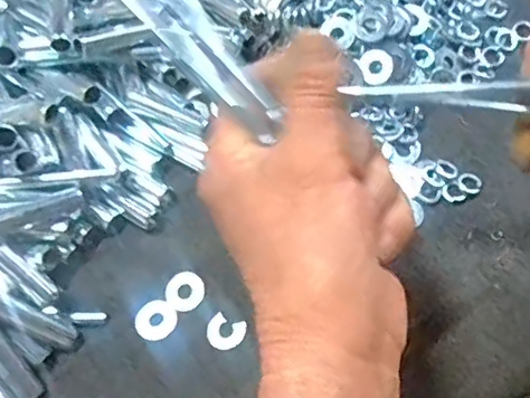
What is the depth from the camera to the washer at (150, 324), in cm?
31.0
